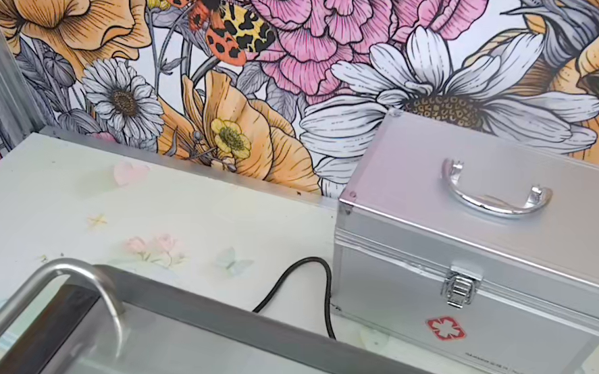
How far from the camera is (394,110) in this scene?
51.7 centimetres

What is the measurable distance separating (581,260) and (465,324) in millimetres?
120

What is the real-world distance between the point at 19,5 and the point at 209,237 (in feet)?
1.241

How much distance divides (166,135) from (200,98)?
9.5cm

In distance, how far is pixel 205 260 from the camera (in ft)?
1.859

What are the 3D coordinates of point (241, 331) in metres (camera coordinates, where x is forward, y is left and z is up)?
(0.187, 0.024, -0.058)

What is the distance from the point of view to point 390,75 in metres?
0.544

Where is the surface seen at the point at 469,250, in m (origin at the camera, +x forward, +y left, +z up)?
(0.381, -0.147, -0.053)

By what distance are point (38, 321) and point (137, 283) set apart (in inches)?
1.61

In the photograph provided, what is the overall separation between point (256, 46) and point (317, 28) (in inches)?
3.18

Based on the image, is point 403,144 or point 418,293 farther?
point 403,144

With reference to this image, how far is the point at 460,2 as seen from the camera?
47.9 centimetres

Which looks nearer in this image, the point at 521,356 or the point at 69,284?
the point at 69,284

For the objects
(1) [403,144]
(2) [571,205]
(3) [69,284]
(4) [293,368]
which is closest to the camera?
(4) [293,368]

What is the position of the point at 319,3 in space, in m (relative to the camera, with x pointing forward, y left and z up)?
(0.528, -0.023, 0.179)

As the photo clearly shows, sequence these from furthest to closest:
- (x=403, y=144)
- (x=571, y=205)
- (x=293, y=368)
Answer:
(x=403, y=144), (x=571, y=205), (x=293, y=368)

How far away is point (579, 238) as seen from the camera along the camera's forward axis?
1.238 feet

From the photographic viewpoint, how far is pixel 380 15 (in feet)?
1.680

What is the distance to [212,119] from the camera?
2.175ft

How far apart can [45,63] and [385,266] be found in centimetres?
57.1

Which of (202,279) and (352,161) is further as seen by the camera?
(352,161)

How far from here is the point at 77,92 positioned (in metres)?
0.723

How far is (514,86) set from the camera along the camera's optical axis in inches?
19.79
